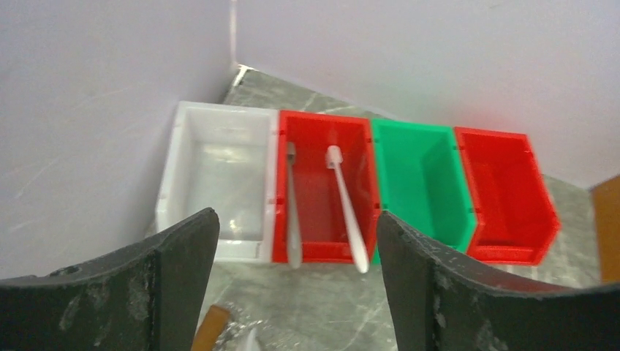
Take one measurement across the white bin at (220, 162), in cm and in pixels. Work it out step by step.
Physical span ≈ 11.9 cm
Edge pixels: (163, 177), (275, 188)
Span in the image = sqrt((275 - 163)^2 + (188 - 177)^2) = 113 px
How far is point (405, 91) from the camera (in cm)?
48.0
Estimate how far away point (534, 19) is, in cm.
34.8
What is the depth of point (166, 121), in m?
0.363
